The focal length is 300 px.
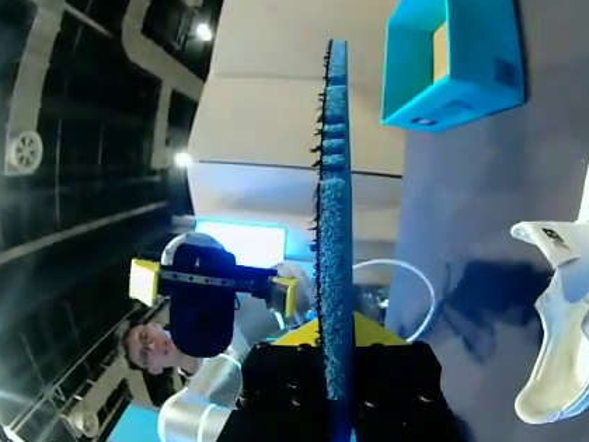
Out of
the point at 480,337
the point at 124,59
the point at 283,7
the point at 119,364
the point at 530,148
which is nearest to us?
the point at 530,148

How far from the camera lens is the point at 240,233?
6.558 feet

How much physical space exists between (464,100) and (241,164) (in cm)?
158.4

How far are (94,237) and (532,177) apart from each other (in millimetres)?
4835

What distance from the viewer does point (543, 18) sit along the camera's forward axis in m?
0.232

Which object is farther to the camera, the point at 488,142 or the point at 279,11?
the point at 279,11

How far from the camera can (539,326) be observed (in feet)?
0.892

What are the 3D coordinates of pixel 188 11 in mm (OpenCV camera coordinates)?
(-2083, -3644, 4089)

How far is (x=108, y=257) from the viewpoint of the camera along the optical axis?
404.3 centimetres

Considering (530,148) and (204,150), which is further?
(204,150)

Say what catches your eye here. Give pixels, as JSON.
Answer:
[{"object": "insole", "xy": [334, 212]}]

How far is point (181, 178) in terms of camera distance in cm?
541.7

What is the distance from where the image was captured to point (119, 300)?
432.1cm

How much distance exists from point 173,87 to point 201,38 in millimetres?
1020

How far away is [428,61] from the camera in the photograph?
2.068 feet

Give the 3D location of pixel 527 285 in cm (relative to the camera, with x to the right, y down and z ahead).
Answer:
(31.9, 9.7, 30.9)

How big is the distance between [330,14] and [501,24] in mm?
1889

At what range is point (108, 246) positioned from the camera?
401.6cm
